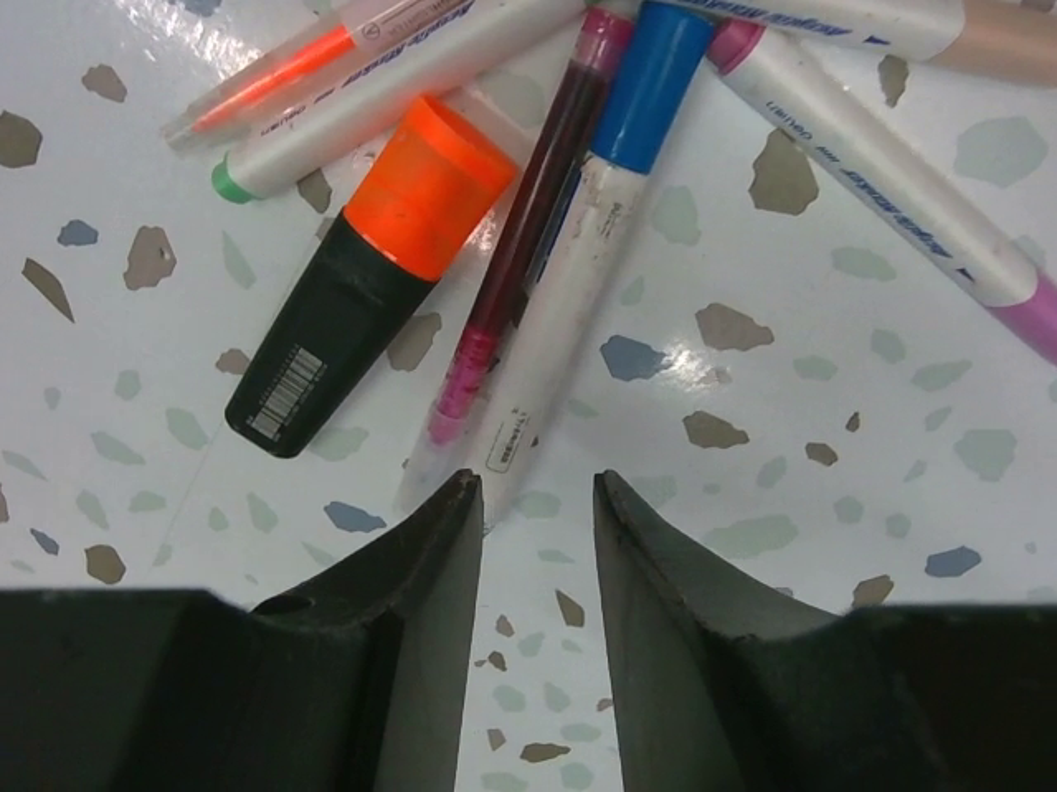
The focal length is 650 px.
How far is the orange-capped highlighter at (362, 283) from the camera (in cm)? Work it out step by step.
Actual size ≈ 2.6 cm
Edges: (318, 251), (408, 317)
Apparent size = sqrt((408 - 318)^2 + (317 - 251)^2) = 112 px
Distance from the camera = focal length * actual size / apparent size = 650 * 2.6 / 112 = 15.1 cm
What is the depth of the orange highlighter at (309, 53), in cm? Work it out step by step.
Actual size ≈ 1.1 cm
Edges: (299, 34), (324, 82)
Apparent size = sqrt((324 - 299)^2 + (82 - 34)^2) = 54 px
Distance from the camera = focal length * actual size / apparent size = 650 * 1.1 / 54 = 13.2 cm
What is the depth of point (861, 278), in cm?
15.9
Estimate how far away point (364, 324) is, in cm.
15.9
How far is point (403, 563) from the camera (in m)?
0.091
